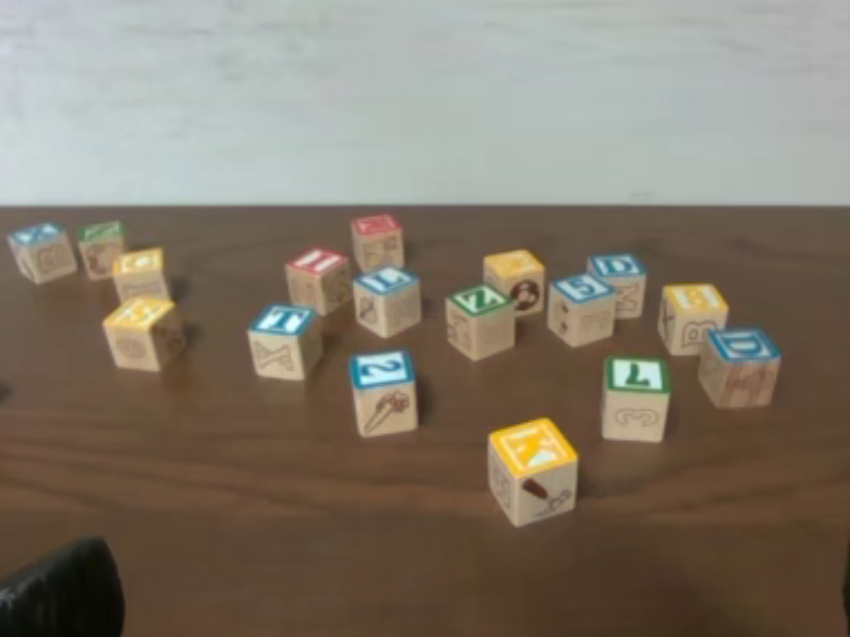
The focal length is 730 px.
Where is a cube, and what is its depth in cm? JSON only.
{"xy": [531, 452], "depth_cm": 31.1}
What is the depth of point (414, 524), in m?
0.318
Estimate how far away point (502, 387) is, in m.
0.401
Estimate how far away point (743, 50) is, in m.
0.546
